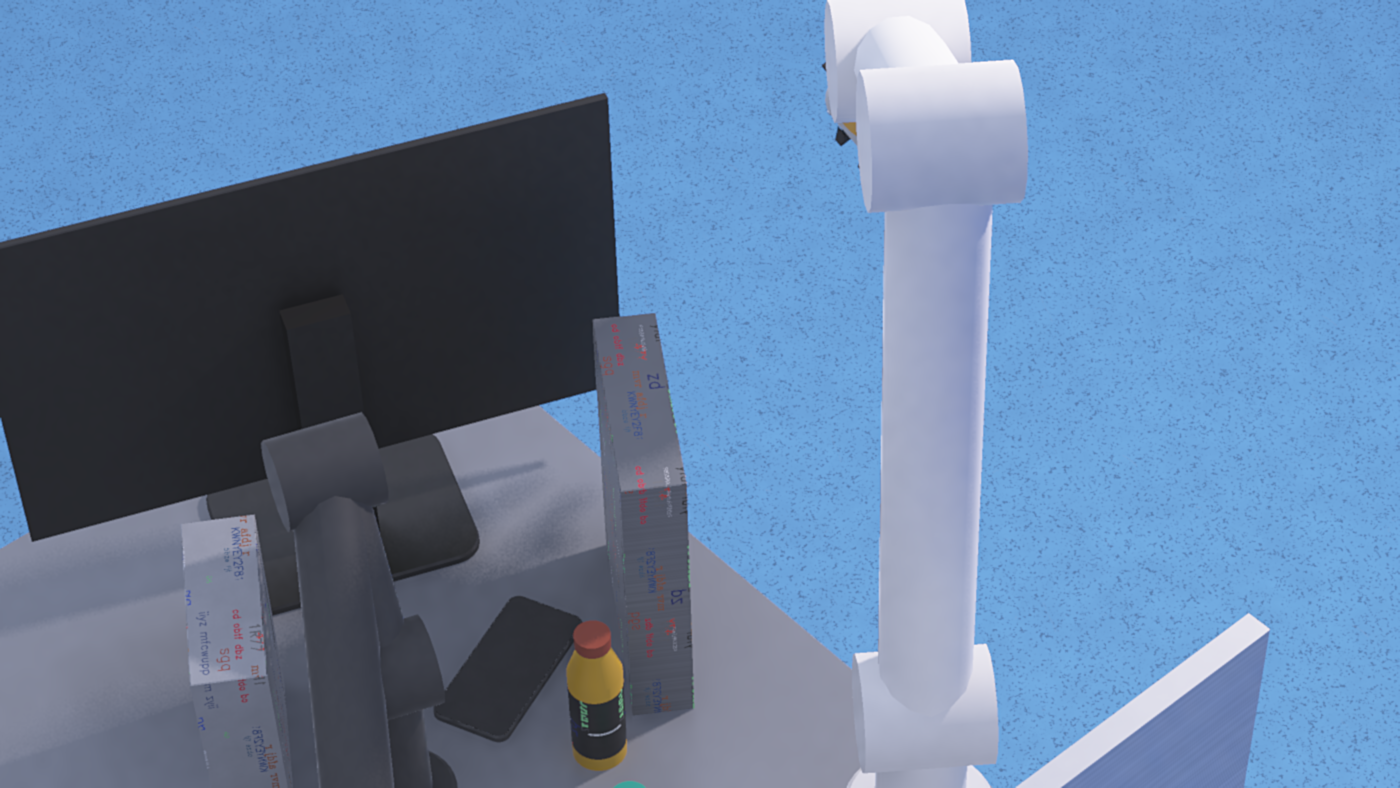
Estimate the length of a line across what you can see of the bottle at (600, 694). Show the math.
Real span ~ 4.5 cm
Endpoints: (568, 697), (623, 693)
Span in the image = sqrt((623 - 568)**2 + (697 - 693)**2) = 55 px
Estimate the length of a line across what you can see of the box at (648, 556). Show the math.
Real span ~ 33.9 cm
Endpoints: (634, 315), (658, 711)
Span in the image = sqrt((658 - 634)**2 + (711 - 315)**2) = 397 px
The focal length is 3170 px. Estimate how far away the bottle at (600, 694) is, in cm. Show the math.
Distance from the camera = focal length * real span / span in the image = 3170 * 4.5 / 55 = 259.4 cm
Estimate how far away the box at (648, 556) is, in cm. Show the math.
Distance from the camera = focal length * real span / span in the image = 3170 * 33.9 / 397 = 270.7 cm
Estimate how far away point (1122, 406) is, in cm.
411.2
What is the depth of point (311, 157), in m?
4.492
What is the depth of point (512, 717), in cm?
268.0
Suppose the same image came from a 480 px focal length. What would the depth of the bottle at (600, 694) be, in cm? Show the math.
Distance from the camera = focal length * real span / span in the image = 480 * 4.5 / 55 = 39.3 cm
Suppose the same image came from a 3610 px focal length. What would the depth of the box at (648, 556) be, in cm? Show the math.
Distance from the camera = focal length * real span / span in the image = 3610 * 33.9 / 397 = 308.3 cm
